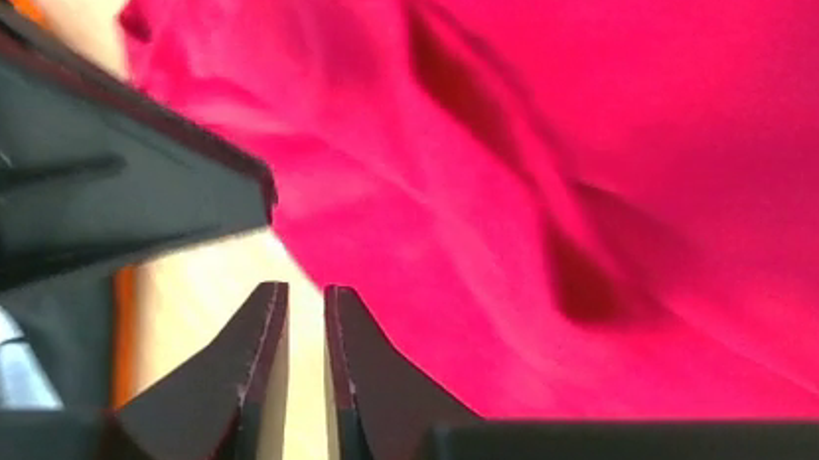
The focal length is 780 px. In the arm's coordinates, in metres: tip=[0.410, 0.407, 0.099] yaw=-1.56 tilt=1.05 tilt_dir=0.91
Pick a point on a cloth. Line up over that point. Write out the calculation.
Cloth: at (565, 16)
Spot straight below the gripper: (509, 235)
Gap right in the image ≈ 0.005 m
Gap up in the image ≈ 0.051 m
Image right, in the arm's axes = (cos(yaw), sin(yaw)) = (cos(-1.56), sin(-1.56)) = (0.011, -1.000)
Image up, in the arm's axes = (-sin(yaw), cos(yaw)) = (1.000, 0.011)
Move = gap right × image right + gap up × image up = 0.005 × (0.011, -1.000) + 0.051 × (1.000, 0.011) = (0.051, -0.004) m
Target = tip + move = (0.410, 0.407) + (0.051, -0.004) = (0.461, 0.403) m
Length of the move = √(0.051² + (-0.004)²) = 0.051 m
Lined up before moving (within 0.02 m)? 0.051 ≥ 0.02, so no
